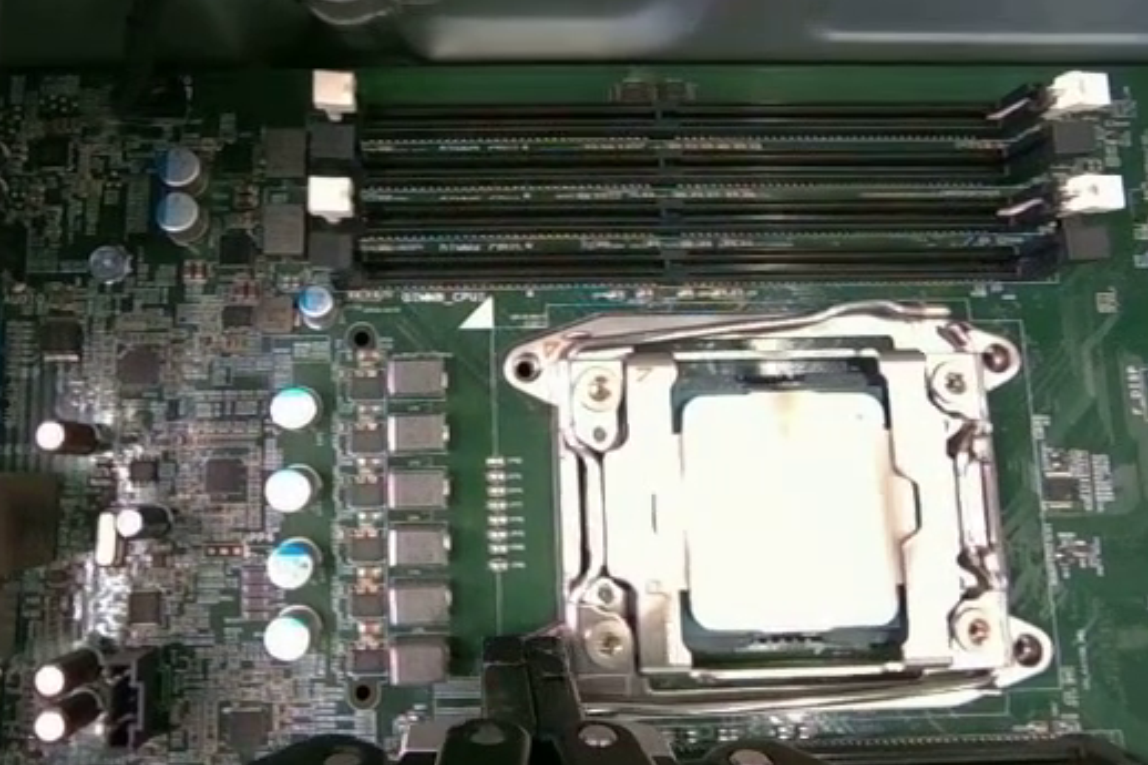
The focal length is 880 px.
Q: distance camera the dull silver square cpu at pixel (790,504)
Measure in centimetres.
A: 16.1
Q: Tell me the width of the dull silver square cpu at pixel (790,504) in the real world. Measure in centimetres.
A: 3.9
